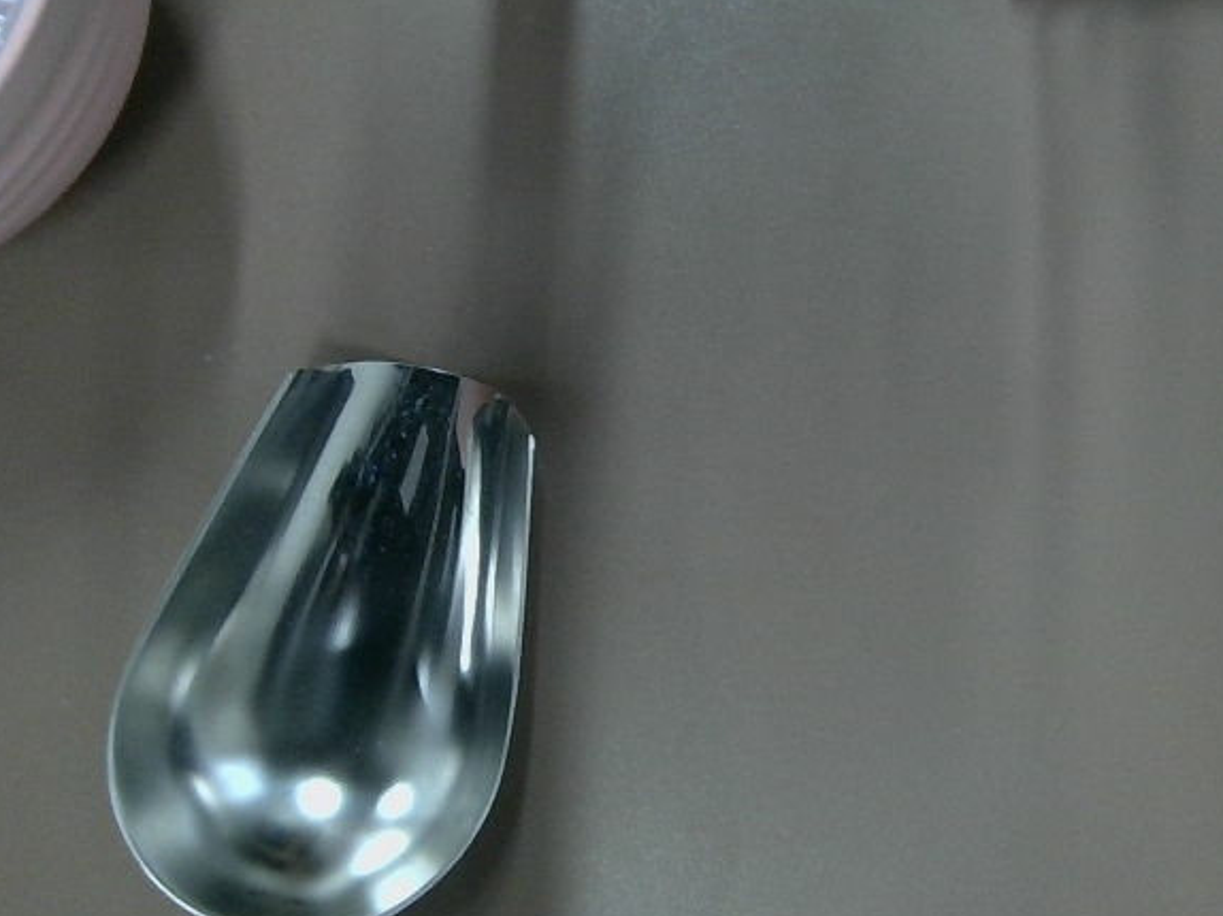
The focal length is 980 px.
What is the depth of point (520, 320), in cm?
28.5
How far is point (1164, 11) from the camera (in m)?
0.290
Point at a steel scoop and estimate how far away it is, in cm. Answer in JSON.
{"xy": [314, 712], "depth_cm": 25.9}
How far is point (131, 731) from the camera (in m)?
0.241
